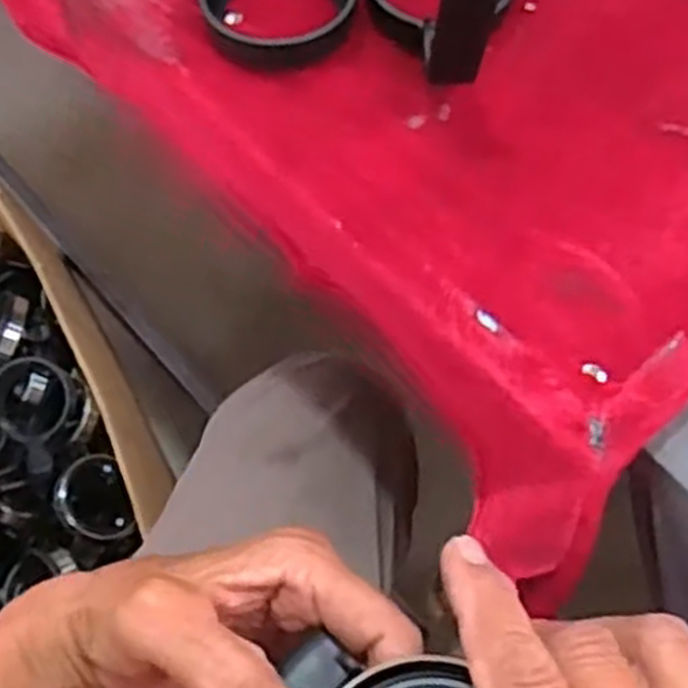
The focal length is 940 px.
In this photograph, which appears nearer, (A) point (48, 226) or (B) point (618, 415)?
(B) point (618, 415)

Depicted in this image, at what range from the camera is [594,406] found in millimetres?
366

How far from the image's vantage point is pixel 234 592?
31.0 cm

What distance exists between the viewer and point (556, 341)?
379mm

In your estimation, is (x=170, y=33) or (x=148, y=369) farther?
(x=148, y=369)

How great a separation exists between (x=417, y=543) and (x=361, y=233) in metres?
0.296

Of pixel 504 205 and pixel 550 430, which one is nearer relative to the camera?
pixel 550 430

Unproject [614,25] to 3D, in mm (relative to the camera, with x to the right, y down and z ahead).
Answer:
(128, -151, 451)

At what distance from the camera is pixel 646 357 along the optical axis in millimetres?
376

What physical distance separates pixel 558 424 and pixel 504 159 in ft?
0.415

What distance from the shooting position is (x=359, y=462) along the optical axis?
55.5cm

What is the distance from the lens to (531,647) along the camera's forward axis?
0.740 ft

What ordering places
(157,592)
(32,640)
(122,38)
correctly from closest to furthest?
(157,592) < (32,640) < (122,38)

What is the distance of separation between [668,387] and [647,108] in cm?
13.8

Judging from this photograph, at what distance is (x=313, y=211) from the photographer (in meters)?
0.404

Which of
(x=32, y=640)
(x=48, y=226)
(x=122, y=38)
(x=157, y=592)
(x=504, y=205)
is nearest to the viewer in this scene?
(x=157, y=592)

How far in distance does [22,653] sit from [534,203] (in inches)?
10.56

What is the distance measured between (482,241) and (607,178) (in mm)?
66

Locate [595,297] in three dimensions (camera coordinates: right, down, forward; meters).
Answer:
(0.103, -0.019, 0.387)

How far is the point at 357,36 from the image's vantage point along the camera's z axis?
44.2cm

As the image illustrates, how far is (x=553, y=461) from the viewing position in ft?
1.202

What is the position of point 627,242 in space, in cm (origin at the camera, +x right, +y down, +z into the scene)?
(11.9, -4.3, 40.1)

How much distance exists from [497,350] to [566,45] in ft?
0.543
